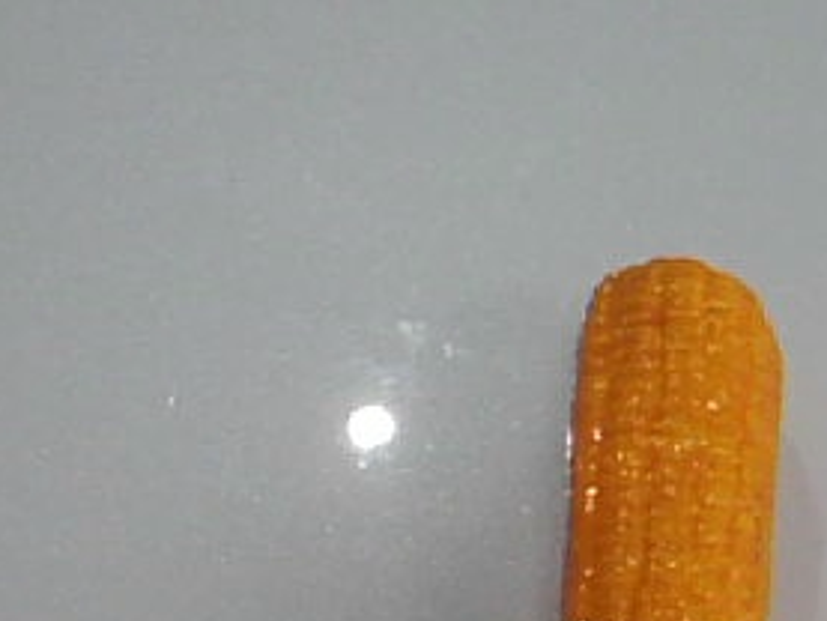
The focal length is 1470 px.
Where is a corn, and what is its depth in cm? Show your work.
Location: (679, 377)
Edges: (564, 564), (770, 577)
Apparent span = sqrt((770 - 564)**2 + (577 - 564)**2) = 206 px
Actual span ~ 4.2 cm
Depth = focal length * actual span / apparent span = 1470 * 4.2 / 206 = 30.0 cm
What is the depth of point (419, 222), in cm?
38.4
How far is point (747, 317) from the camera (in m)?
0.319
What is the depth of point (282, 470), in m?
0.351
